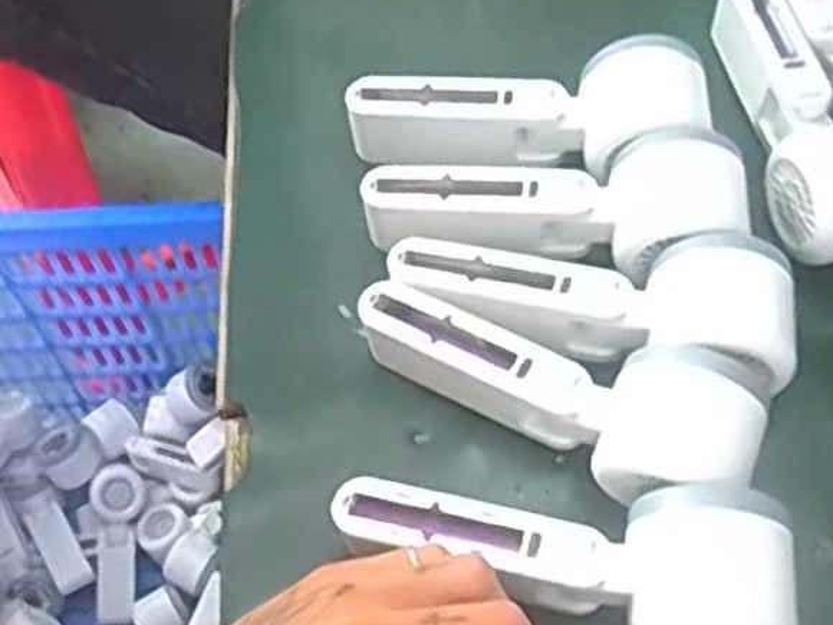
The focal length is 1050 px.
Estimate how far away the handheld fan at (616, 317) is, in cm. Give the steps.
Edges: (388, 255), (796, 325)
Physical size ≈ 17.4 cm
Apparent size = √((796 - 388)² + (325 - 255)²) = 414 px
Depth = focal length · physical size / apparent size = 1050 · 17.4 / 414 = 44.1 cm
